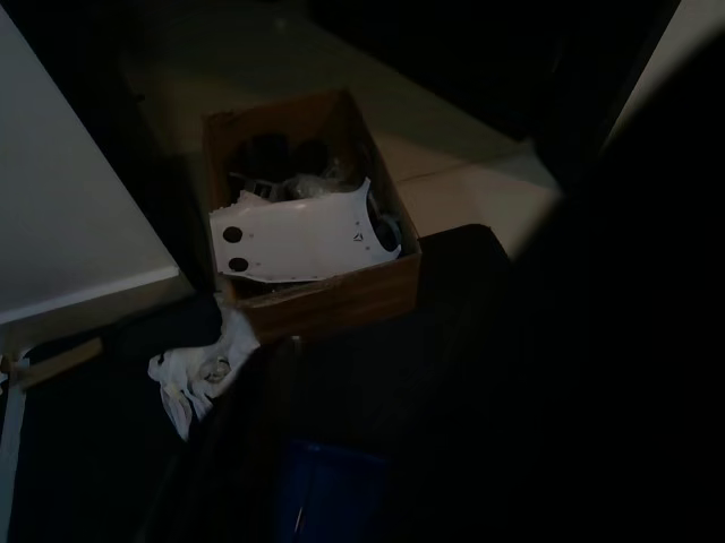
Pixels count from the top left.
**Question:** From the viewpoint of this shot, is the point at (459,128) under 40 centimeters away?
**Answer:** Nope.

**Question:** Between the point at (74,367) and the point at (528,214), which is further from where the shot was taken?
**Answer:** The point at (528,214).

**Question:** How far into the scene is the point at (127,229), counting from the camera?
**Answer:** Approx. 66 centimeters.

